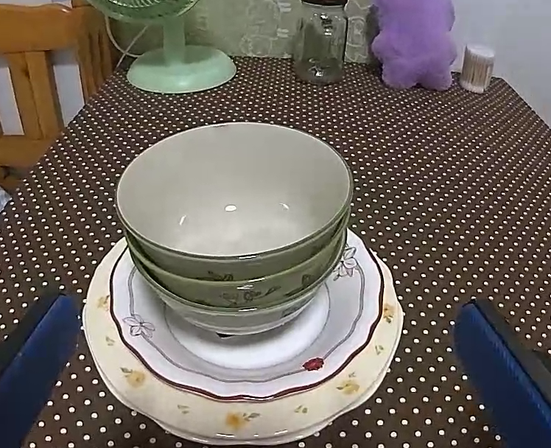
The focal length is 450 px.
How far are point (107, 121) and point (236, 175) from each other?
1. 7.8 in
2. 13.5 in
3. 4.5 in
2
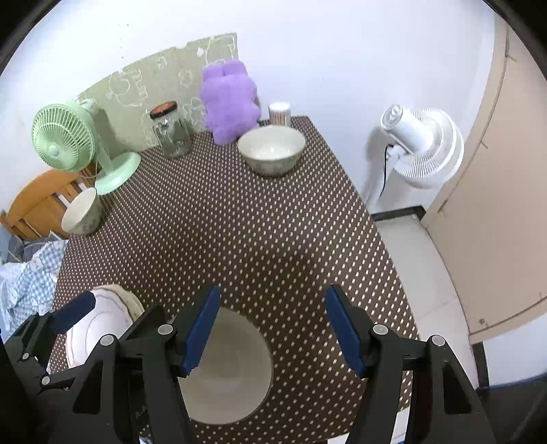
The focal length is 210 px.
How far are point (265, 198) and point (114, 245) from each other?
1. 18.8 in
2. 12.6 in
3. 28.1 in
2
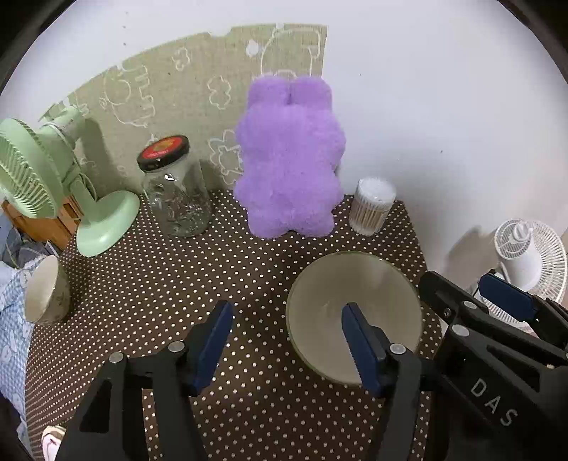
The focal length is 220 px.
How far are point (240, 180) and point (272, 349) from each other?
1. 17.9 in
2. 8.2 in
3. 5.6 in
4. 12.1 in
2
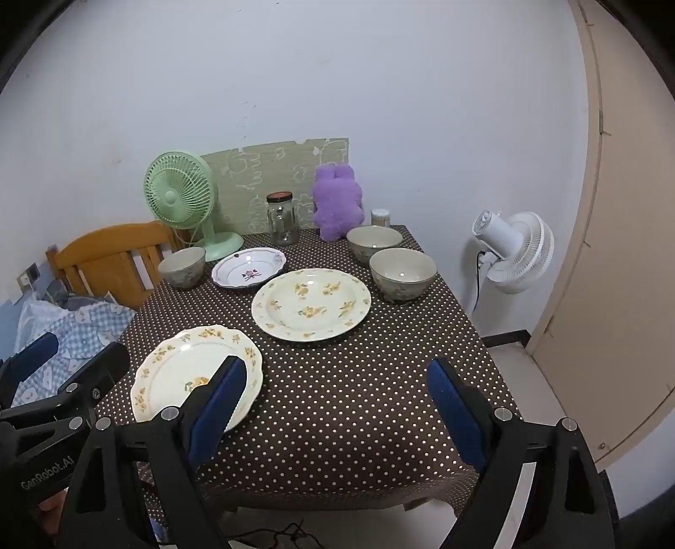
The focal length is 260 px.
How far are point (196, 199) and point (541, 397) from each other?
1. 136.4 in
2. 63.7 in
2
